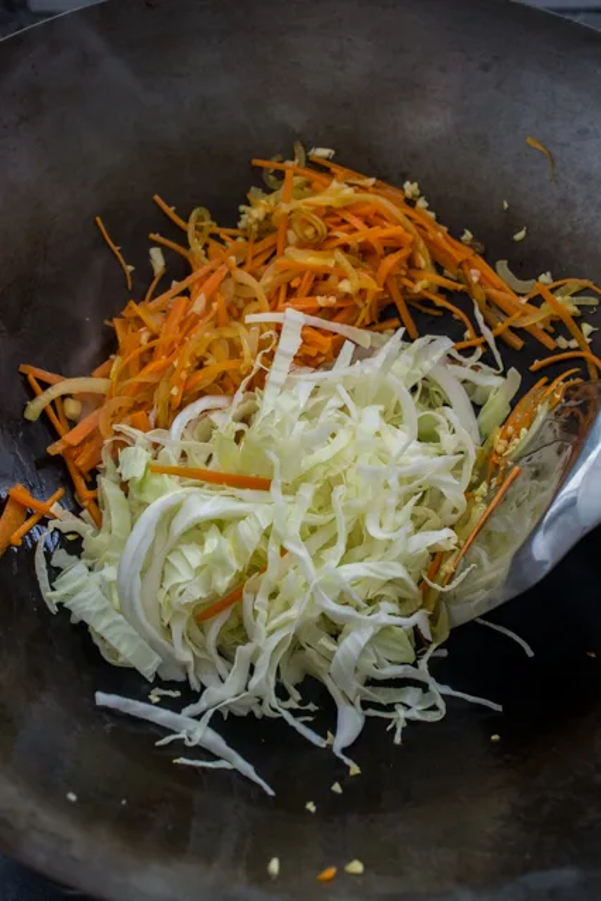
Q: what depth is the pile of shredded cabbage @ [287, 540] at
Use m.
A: 0.469 m
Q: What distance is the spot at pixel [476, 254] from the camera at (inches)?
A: 21.2 in
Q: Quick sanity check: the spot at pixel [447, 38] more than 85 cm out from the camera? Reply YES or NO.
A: NO
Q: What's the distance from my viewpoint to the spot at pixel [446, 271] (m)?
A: 0.542 m
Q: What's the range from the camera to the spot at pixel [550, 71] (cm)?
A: 52.3 cm
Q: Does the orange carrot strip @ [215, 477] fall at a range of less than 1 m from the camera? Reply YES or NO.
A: YES
